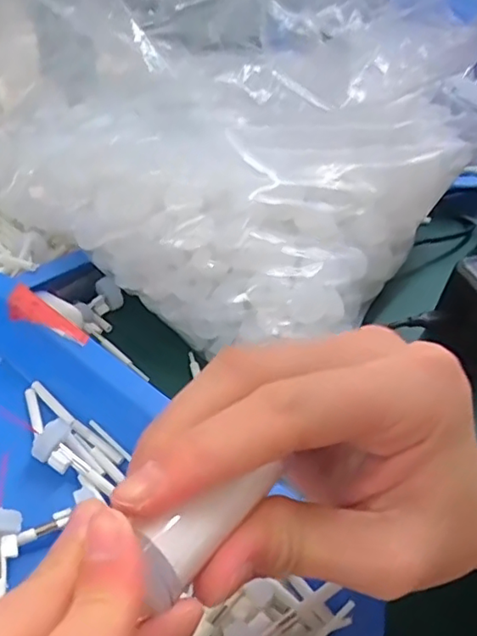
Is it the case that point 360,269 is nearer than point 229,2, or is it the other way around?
point 360,269

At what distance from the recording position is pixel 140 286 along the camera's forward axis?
334mm

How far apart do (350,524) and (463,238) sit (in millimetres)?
361

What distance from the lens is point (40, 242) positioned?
0.357 meters

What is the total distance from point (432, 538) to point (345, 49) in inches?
14.13

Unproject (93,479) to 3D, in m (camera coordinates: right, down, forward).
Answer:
(-0.064, 0.072, 0.249)

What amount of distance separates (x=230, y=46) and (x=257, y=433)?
40.2 centimetres

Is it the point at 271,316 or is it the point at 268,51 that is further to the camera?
the point at 268,51

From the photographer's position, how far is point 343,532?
145 millimetres

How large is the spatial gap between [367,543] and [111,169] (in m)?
0.264

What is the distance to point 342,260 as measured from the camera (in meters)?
0.332

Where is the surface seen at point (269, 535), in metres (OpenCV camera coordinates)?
(0.007, 0.051, 0.134)

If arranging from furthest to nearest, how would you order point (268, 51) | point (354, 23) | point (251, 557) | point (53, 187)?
point (268, 51)
point (354, 23)
point (53, 187)
point (251, 557)

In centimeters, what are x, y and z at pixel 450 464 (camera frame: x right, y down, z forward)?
(5.3, 3.7, 15.0)

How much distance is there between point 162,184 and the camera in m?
0.326

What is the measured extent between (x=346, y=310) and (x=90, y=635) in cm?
26.0

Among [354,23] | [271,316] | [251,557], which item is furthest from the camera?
[354,23]

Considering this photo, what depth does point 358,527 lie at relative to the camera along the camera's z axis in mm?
146

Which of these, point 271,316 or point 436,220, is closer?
point 271,316

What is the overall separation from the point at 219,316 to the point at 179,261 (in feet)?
0.121

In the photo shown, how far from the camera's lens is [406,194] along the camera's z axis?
1.196ft

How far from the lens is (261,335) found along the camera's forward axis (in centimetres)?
31.4

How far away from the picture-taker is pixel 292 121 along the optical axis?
34.3 cm
